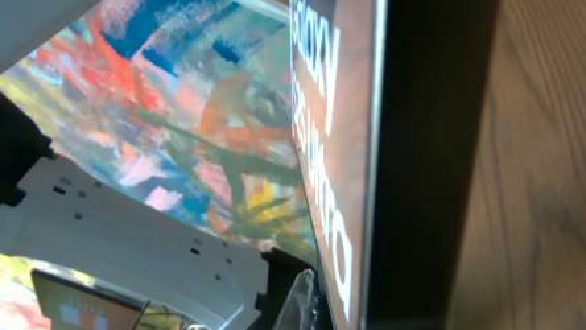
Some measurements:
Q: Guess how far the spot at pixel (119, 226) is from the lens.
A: It's roughly 12.2 inches from the lens.
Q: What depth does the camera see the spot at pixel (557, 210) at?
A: Depth: 12.0 inches.
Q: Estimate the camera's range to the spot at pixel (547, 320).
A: 11.1 inches, roughly.
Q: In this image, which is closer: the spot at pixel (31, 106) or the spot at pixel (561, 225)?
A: That would be the spot at pixel (561, 225).
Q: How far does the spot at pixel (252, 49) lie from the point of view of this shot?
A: Approximately 34.6 inches.
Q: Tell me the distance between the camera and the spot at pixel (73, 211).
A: 11.8 inches.
